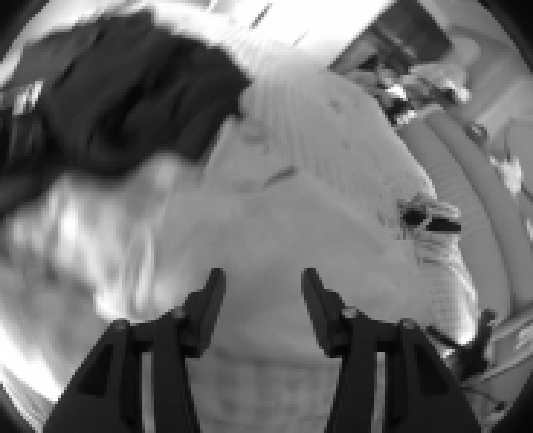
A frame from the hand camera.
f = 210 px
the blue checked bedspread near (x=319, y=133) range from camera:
45.4 centimetres
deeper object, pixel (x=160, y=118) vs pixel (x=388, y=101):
pixel (x=388, y=101)
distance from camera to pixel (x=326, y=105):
62.7 centimetres
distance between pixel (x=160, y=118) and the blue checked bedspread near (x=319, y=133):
39.1 centimetres
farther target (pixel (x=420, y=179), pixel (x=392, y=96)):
pixel (x=392, y=96)
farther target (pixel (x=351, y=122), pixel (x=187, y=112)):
pixel (x=351, y=122)
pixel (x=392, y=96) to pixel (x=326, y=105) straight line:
133.1 centimetres
